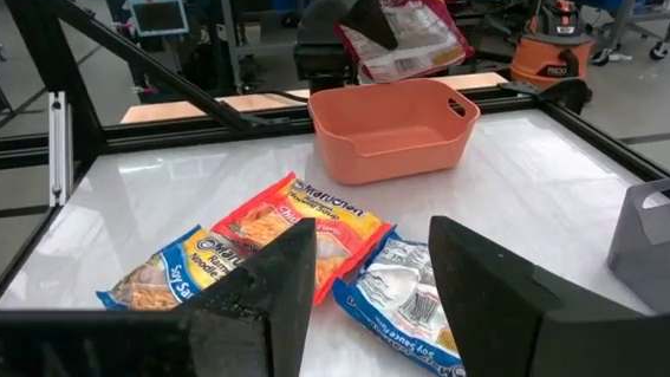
direction to move the red-trimmed packet near column 292, row 201 to reach the grey bin near column 659, row 252, left or right: right
best vertical move in the frame to get away from the grey bin near column 659, row 252: up
